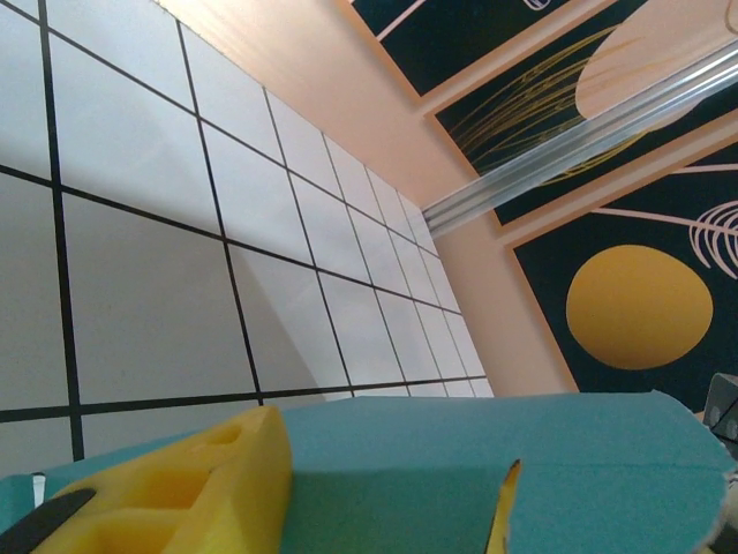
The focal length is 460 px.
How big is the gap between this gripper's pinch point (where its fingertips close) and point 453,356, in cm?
50.7

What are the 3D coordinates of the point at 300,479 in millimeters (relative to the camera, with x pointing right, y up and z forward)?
(-14, -42, 95)

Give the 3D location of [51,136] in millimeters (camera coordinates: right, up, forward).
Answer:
(-146, 66, 209)

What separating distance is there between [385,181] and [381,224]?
12.7 centimetres

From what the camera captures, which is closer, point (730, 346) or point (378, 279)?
point (378, 279)

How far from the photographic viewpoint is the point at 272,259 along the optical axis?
32.4cm

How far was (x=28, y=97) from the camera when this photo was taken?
208 mm

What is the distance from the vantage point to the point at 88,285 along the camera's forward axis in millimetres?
193

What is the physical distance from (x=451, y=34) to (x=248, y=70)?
0.669 feet

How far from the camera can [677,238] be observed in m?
0.641

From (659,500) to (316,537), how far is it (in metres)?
0.058

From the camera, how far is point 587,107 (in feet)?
2.143

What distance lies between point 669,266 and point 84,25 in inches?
28.04

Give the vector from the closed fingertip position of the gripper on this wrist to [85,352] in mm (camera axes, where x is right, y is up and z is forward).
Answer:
(-113, 5, 86)

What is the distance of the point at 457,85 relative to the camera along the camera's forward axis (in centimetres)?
52.5

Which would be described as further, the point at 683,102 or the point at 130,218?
the point at 683,102

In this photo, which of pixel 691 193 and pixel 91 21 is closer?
pixel 91 21

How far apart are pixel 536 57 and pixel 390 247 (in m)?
0.277

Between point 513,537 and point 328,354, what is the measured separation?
27.5cm

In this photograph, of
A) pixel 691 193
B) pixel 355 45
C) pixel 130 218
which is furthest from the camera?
pixel 691 193

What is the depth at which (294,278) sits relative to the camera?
0.339 meters

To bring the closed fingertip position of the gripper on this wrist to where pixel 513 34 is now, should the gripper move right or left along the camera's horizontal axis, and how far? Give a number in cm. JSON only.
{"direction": "right", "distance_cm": 15.4}

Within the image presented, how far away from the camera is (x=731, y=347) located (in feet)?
1.936

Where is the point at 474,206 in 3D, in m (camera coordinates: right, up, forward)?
(0.179, 0.123, 0.760)

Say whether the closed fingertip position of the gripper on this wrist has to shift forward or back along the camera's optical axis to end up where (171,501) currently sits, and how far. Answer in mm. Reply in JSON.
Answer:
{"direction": "back", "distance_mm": 22}

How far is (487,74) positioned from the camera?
52.2cm

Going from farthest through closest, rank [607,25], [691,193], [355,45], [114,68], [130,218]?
[691,193], [607,25], [355,45], [114,68], [130,218]
